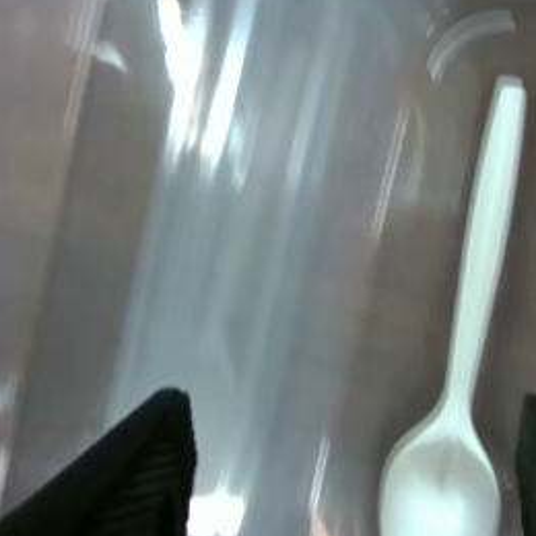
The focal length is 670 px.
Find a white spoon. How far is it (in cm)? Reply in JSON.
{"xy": [440, 483], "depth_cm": 20.9}
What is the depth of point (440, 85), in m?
0.220
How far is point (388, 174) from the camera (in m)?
0.225
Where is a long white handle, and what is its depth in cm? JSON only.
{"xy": [499, 147], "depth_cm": 21.1}
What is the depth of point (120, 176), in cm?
26.0
